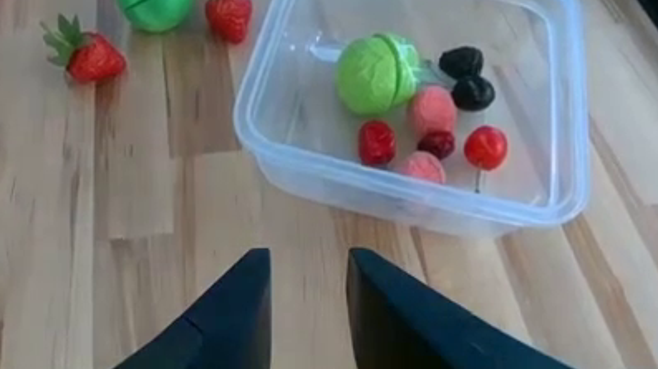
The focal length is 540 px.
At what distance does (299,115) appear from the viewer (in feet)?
1.111

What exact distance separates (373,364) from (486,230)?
233 mm

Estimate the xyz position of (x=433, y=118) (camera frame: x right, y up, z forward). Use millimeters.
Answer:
(62, 40, 336)

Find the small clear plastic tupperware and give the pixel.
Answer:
(421,85)

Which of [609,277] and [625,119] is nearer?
[609,277]

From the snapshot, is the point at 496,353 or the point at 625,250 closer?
the point at 496,353

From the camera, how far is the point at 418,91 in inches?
13.54

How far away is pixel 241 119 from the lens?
10.16 inches

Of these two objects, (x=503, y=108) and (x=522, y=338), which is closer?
(x=522, y=338)

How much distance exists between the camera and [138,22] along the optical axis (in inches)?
13.02

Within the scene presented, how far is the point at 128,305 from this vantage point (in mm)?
265

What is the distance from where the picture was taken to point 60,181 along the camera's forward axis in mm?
292

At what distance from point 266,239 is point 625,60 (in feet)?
0.954

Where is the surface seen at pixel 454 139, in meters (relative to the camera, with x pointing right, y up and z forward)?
(0.075, 0.027, 0.339)

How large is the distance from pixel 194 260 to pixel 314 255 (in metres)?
0.064

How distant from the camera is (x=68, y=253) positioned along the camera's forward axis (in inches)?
10.73

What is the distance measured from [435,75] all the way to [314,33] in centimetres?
8.6

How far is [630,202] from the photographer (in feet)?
1.133
